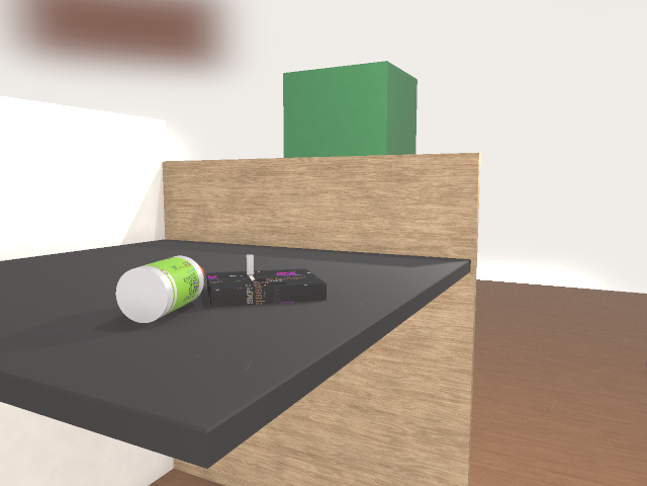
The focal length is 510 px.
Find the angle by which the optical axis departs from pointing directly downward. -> 83 deg
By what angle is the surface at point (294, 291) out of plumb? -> 1 deg
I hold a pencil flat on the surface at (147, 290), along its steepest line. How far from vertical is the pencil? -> 0 deg
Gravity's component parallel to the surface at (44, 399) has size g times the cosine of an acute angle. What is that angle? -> 0 deg
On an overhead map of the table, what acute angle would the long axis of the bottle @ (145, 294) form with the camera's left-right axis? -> 79 deg
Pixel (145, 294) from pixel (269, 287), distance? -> 18 cm
